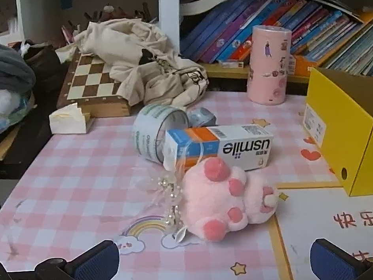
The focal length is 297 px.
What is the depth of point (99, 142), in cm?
48.1
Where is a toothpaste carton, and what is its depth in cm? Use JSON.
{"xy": [219, 149], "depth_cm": 37.6}
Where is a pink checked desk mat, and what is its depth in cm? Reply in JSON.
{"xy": [68, 183], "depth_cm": 39.3}
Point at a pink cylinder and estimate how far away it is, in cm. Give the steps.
Position in the image: (269, 70)
Edges: (249, 63), (288, 67)
Span in the image = √((288 − 249)² + (67 − 63)²) = 39 px
Physical span ≈ 8.0 cm
Depth = focal length × physical span ÷ span in the image = 297 × 8.0 ÷ 39 = 60.9 cm
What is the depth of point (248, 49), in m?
0.707
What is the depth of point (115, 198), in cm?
37.3
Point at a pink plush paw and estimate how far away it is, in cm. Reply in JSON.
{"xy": [227, 205], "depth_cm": 29.2}
